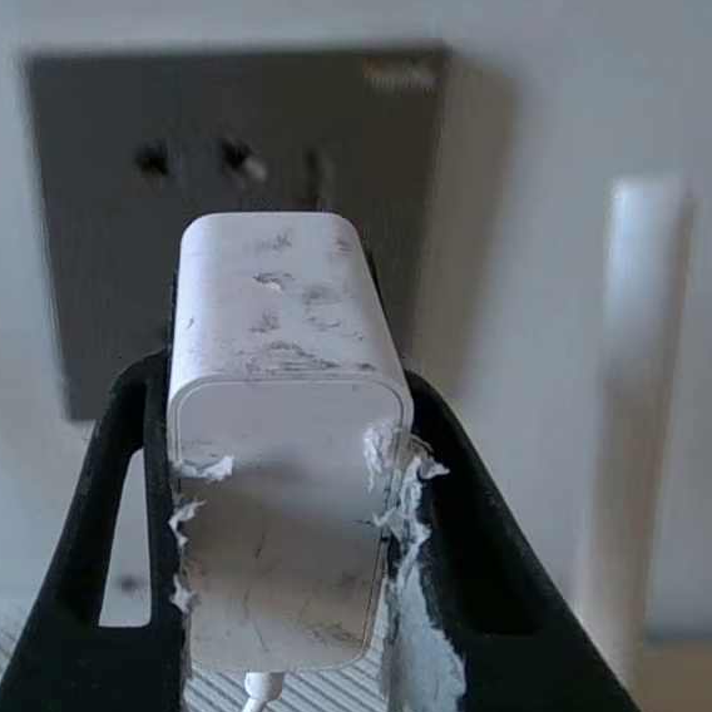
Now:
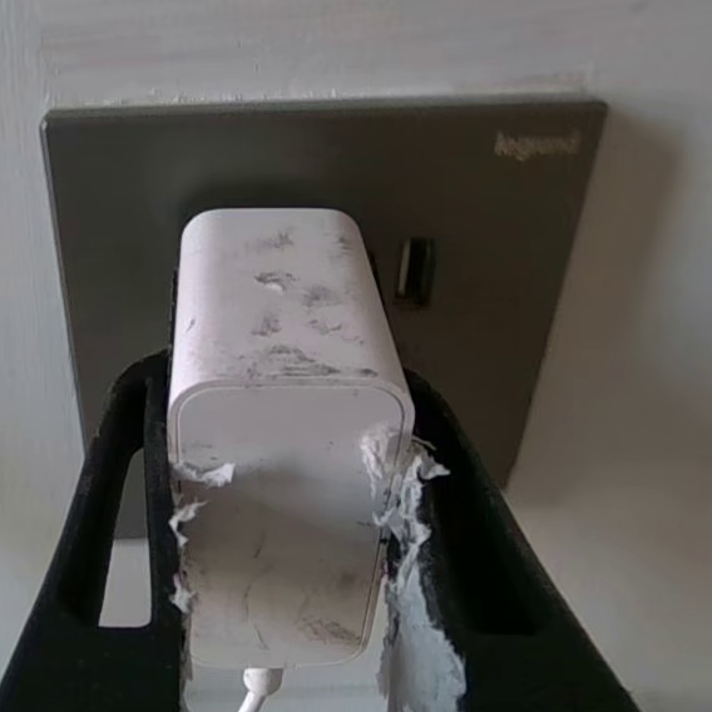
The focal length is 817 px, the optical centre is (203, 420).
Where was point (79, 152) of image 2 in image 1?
[58, 91]
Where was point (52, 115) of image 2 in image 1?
[32, 56]
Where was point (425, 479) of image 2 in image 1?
on the gripper
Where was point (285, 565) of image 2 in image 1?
moved
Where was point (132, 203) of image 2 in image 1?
[91, 124]
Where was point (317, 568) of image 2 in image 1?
moved
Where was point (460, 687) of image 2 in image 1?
on the gripper
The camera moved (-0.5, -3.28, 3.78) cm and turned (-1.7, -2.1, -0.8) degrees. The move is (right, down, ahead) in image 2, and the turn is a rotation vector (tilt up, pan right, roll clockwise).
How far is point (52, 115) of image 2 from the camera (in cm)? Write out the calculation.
Match in image 1: (32, 56)
Lens distortion: small
Without the rotation = (32, 56) rotated by (1.7, 2.1, 0.8) degrees = (66, 27)
Parallax in y = 27 − 115 = -88 px
Pixels from centre = 27 − 420 = -393 px
Depth = (focal length × move down − pixels from centre × move ahead) ÷ parallax = (817 × (-3.28) − (-393) × 3.78) ÷ (-88) = (-2679.76 − (-1485.54)) ÷ (-88) = -1194.22 ÷ (-88) = 13.6 cm
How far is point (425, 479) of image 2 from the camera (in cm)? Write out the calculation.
Match in image 1: it moves with the camera, so can't triangulate
Depth by eye ≈ 9.9 cm
